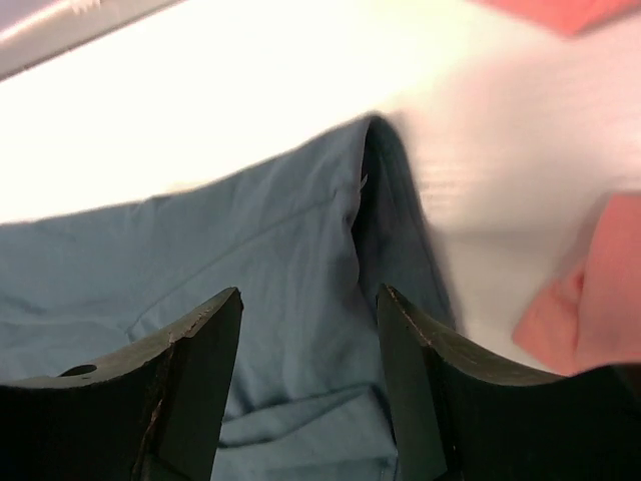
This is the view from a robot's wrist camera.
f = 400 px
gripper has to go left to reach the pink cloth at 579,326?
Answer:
No
